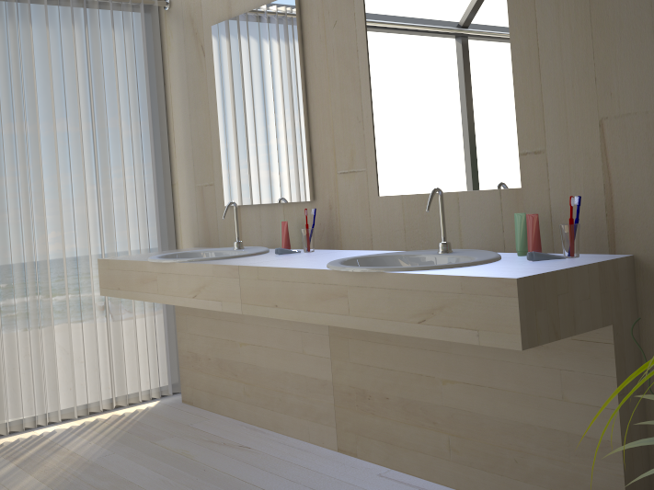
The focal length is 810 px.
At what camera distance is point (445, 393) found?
2.77 metres

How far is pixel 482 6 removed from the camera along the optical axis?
8.68 ft

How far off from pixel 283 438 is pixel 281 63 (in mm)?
1581

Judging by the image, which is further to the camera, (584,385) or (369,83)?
(369,83)

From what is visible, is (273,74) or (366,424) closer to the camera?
(366,424)

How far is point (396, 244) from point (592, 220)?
82 centimetres

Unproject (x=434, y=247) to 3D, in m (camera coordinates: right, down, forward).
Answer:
(0.38, 0.01, 2.92)

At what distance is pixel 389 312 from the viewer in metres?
2.36

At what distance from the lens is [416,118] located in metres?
2.92

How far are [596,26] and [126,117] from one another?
2446mm

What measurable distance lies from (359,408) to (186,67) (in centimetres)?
199

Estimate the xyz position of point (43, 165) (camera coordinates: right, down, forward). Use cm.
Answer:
(-134, -37, 379)

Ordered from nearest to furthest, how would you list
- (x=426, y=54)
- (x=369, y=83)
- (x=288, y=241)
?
(x=426, y=54), (x=369, y=83), (x=288, y=241)

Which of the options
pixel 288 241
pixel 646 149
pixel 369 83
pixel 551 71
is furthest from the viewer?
pixel 288 241

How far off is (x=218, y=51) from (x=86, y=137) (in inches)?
30.6

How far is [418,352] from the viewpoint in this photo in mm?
2847

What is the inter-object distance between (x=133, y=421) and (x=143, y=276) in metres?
0.79

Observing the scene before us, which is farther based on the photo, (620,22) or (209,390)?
(209,390)

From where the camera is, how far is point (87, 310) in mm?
3922

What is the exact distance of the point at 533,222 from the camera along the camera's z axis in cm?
241

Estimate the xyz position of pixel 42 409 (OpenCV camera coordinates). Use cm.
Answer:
(-131, 76, 376)

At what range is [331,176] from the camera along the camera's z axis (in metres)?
3.30

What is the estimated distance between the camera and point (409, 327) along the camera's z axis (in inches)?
90.5
